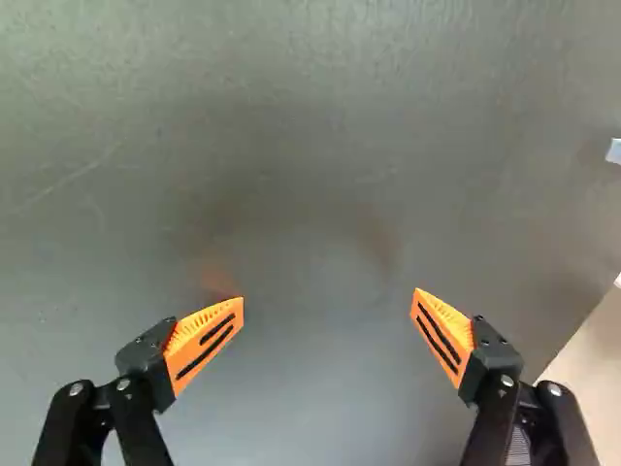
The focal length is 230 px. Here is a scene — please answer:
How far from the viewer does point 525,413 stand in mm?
98

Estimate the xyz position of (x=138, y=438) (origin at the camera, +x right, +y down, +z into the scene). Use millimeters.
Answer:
(-65, 70, 80)

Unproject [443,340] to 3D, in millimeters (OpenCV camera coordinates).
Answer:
(73, 57, 134)

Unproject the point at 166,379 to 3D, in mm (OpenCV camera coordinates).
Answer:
(-72, 64, 108)

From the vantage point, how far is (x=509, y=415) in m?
0.088

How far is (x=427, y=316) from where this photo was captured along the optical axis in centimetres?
15.7

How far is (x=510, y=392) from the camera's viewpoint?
96mm

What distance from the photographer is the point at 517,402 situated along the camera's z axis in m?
0.093

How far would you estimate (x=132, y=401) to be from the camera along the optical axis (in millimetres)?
90

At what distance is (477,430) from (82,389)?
0.160 meters

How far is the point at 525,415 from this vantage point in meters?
0.098

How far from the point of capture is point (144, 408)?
0.293 feet

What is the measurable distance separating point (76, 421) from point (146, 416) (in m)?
0.025

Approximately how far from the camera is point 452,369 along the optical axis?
126 mm
